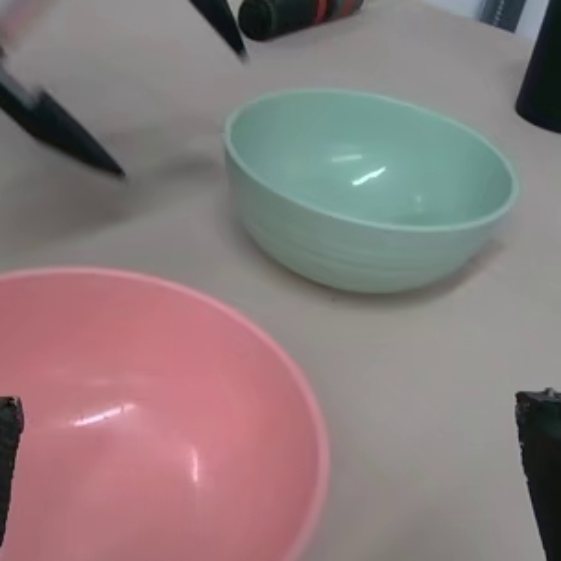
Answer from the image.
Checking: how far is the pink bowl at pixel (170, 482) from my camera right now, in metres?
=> It's 0.244 m away.
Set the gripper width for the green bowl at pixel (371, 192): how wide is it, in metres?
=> 0.124 m wide.
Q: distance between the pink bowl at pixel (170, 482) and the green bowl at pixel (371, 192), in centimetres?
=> They're about 21.6 cm apart.
